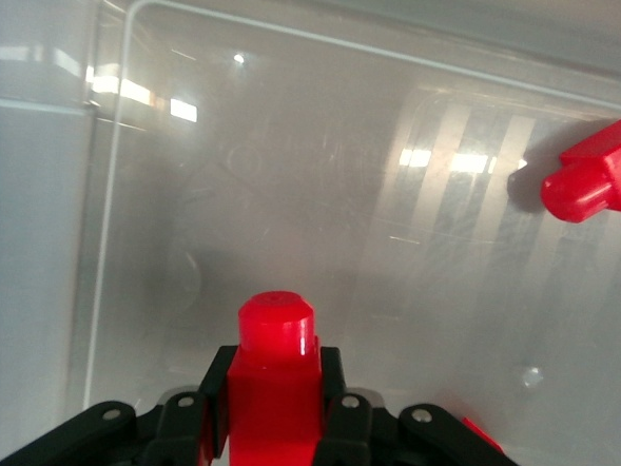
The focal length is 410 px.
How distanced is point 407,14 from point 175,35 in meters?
0.109

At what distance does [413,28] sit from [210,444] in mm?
191

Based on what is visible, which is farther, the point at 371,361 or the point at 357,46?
the point at 371,361

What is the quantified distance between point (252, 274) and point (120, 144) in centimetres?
9.2

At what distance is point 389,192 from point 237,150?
7.9cm

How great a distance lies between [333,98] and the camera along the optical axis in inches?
7.80

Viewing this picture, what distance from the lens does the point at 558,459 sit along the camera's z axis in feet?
0.809

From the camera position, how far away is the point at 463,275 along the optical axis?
0.722 feet

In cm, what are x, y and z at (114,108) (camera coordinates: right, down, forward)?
(-9.5, -6.1, 19.5)

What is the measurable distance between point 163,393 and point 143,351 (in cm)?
2.7

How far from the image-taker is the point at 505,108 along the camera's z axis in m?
0.203

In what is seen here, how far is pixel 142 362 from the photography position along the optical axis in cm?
22.2

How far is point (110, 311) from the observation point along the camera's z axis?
0.215 m

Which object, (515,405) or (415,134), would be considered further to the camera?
(515,405)

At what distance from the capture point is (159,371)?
223mm

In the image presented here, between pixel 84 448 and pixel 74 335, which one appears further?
pixel 74 335

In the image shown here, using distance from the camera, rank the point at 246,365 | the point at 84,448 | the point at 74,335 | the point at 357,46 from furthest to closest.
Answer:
the point at 74,335, the point at 357,46, the point at 246,365, the point at 84,448

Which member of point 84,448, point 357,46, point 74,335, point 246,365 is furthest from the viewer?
point 74,335

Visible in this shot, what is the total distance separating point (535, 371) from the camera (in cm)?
23.4

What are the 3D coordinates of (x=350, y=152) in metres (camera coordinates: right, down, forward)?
(0.020, -0.040, 0.204)

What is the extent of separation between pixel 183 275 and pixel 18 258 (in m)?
0.086

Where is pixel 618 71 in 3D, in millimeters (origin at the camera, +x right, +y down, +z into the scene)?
(151, -79, 201)

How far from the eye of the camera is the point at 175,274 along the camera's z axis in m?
0.213
